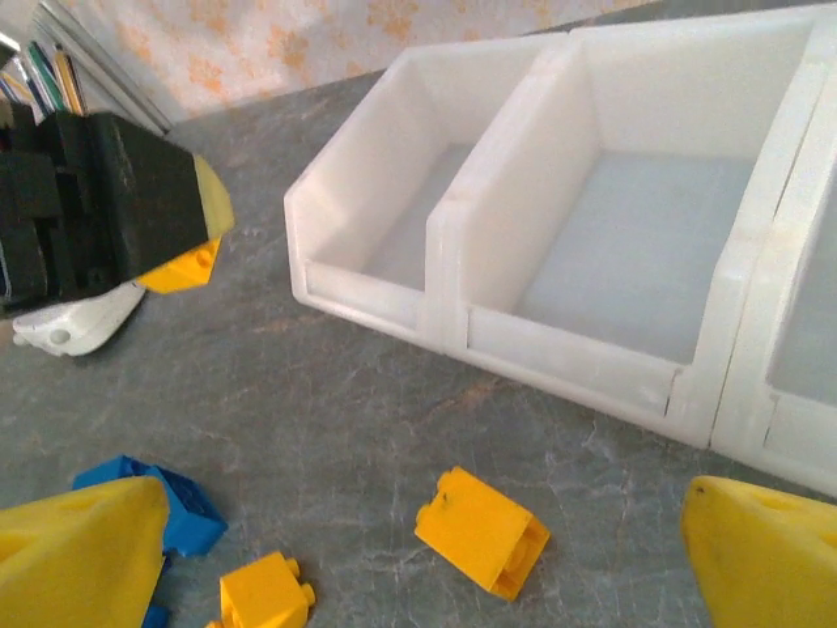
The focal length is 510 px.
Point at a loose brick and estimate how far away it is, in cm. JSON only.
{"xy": [481, 529], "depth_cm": 19.5}
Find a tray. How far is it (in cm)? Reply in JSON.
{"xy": [444, 250], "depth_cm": 23.6}
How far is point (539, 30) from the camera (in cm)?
44.8
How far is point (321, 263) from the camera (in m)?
0.309
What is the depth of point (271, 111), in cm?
58.4
